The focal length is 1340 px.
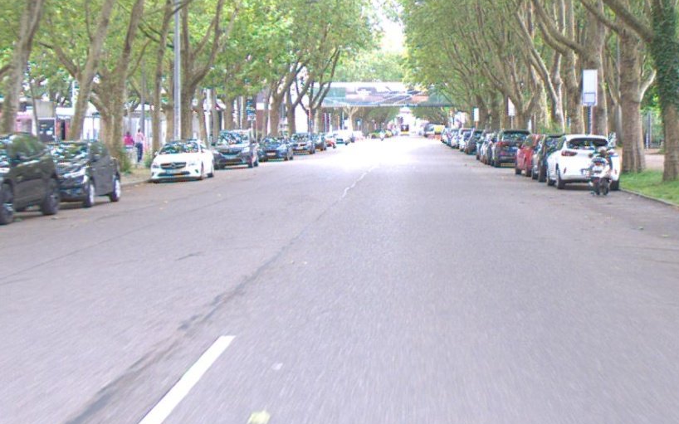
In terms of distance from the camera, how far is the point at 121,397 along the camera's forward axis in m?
7.84

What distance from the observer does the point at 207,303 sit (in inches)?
477

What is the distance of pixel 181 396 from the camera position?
7888 millimetres

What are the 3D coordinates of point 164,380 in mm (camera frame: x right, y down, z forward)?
(-1050, 967, 8300)

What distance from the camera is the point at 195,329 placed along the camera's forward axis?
408 inches

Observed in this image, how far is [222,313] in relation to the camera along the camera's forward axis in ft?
36.8

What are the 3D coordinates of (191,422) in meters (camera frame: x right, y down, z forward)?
(-0.76, 1.03, 7.08)

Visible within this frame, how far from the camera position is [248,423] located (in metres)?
7.10

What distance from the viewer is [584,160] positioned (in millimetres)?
36048

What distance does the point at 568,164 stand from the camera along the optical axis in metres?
36.1

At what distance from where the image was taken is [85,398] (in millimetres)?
7820
